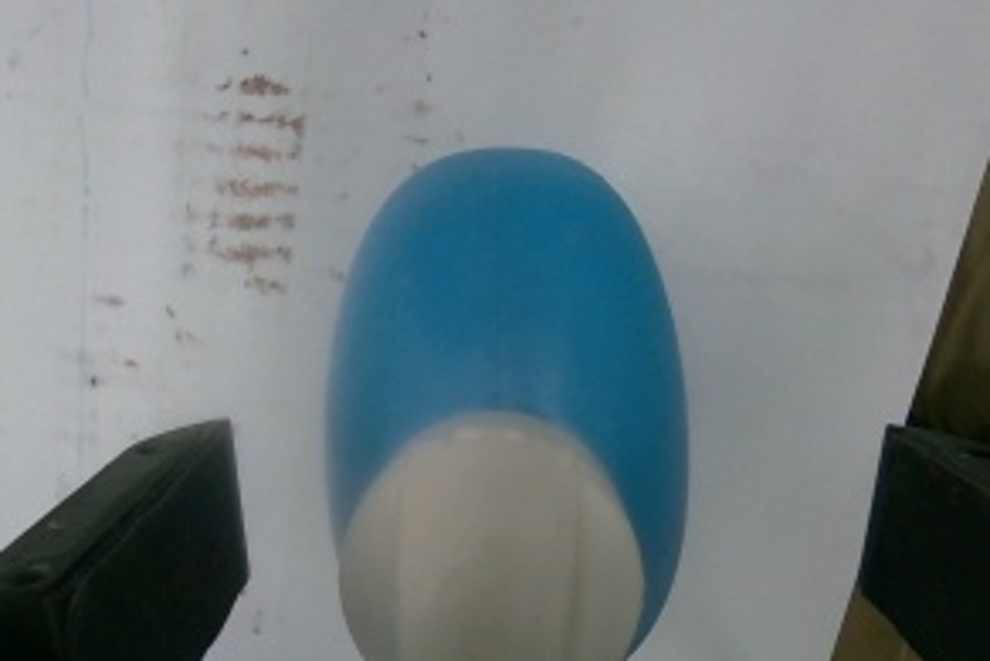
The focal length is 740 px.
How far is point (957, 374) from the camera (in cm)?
37.5
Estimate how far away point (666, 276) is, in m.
0.250
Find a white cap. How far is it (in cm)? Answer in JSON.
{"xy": [489, 584], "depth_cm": 6.5}
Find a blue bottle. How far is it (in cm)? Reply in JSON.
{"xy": [510, 415], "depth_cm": 8.1}
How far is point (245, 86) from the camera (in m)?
0.245
